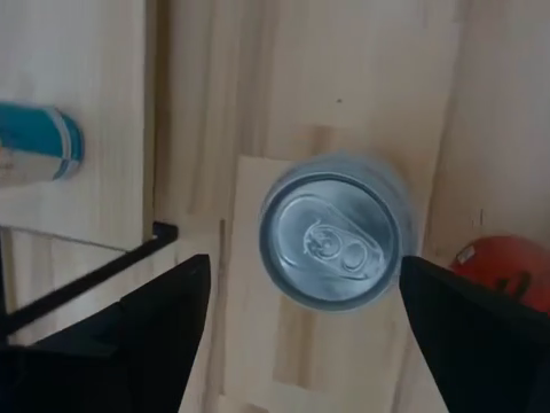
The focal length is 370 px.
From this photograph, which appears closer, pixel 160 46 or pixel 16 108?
pixel 16 108

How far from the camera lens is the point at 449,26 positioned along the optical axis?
0.22 m

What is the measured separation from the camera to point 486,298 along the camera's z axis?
0.08 meters

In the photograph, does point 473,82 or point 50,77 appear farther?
point 50,77

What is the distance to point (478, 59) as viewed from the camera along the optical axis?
21.8 cm

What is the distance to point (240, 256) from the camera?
28.8 centimetres

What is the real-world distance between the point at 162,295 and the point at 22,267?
0.37m

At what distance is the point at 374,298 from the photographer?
0.14m

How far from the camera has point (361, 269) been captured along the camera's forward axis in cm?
13.6

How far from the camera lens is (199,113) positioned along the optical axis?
0.28 meters

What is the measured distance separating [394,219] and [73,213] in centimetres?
23.4

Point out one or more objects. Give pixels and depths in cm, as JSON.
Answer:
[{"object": "Spindrift can", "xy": [330, 234], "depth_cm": 13.8}]

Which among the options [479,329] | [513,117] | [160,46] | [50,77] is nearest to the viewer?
[479,329]

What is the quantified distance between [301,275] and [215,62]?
0.19 metres

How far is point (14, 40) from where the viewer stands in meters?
0.26

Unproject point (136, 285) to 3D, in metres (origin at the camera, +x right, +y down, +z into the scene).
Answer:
(-0.121, 0.069, 0.323)

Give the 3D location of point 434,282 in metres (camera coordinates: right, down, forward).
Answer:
(0.038, 0.018, 0.087)

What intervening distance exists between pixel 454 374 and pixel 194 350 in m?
0.06
